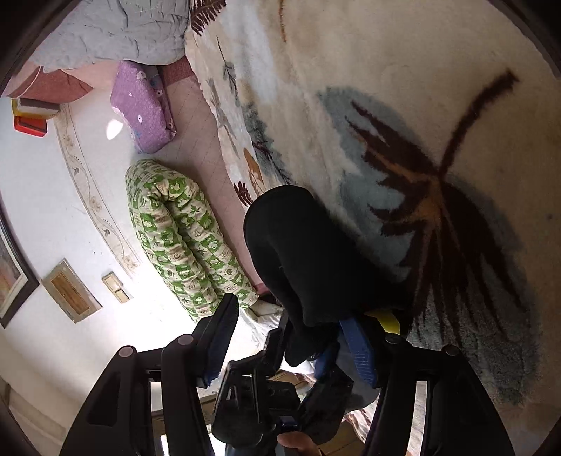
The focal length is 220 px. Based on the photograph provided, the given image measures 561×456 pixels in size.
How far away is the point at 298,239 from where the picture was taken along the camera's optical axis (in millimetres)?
124

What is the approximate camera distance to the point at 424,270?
7.9 cm

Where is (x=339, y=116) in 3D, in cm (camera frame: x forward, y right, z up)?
(8.4, 2.4, 5.6)

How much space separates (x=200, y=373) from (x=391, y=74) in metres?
0.12

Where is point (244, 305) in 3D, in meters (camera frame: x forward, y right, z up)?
(0.641, -0.129, -0.197)

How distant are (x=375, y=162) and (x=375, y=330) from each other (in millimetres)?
74

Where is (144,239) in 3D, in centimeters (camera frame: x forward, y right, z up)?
(40.9, -31.8, 0.6)

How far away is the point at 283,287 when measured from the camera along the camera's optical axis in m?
0.15

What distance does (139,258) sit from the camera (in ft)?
2.50

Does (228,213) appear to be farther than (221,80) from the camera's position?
Yes

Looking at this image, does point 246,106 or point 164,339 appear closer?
point 246,106

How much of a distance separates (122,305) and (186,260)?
2.388 feet

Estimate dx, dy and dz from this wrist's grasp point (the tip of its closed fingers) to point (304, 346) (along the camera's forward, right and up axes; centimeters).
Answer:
(1.9, 1.2, -4.1)

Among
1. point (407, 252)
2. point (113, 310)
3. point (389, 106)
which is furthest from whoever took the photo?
point (113, 310)

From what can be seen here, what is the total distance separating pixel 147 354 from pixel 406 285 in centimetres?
12.5

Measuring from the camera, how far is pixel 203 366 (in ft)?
0.22

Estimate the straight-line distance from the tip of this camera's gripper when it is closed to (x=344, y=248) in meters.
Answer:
0.05

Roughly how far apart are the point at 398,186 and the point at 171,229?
1.465ft

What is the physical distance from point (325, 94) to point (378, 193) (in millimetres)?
53

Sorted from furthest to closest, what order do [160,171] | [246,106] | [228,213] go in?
[228,213] → [160,171] → [246,106]

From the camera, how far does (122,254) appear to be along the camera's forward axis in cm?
72.2

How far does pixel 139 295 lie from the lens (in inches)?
32.46

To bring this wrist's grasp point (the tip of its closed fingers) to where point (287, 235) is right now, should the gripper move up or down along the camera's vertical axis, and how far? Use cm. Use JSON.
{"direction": "up", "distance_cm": 4.0}

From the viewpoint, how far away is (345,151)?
0.10m

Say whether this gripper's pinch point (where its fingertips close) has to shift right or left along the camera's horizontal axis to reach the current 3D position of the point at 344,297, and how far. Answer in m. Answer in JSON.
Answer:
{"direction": "right", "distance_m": 0.028}

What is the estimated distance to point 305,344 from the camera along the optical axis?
0.482 ft

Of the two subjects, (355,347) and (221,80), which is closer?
(355,347)
